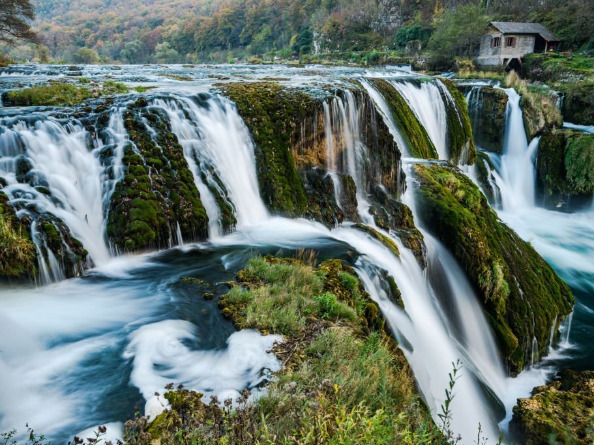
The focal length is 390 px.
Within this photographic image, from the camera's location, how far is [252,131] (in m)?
9.57

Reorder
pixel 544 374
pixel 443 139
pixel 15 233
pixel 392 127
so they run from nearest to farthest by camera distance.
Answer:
pixel 15 233, pixel 544 374, pixel 392 127, pixel 443 139

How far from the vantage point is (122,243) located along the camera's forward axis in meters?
6.48

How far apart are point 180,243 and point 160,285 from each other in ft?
5.13

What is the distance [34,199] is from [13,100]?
597 centimetres

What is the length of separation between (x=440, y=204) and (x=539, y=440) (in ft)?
18.4

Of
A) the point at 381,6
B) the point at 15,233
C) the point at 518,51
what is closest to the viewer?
the point at 15,233

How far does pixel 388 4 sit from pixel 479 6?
21499 mm

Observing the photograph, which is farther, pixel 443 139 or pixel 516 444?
pixel 443 139

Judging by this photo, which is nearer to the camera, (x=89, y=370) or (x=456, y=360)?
(x=89, y=370)

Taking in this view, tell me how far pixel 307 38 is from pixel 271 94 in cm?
7144

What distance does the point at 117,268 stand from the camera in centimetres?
618

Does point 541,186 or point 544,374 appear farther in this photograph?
point 541,186

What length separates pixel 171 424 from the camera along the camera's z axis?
9.48ft

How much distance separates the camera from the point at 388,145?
37.1 feet

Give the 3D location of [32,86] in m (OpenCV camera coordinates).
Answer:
(-8.32, -4.28, 12.02)

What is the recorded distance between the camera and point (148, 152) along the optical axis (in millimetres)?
7725

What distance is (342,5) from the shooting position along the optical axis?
75.6 metres

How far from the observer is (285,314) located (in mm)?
4475

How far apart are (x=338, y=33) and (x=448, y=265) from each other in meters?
67.7

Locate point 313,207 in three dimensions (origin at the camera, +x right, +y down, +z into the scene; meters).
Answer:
(0.39, -0.37, 9.37)

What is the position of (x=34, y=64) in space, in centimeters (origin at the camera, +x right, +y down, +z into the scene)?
(-1955, -1182, 2852)

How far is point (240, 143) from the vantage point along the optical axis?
365 inches
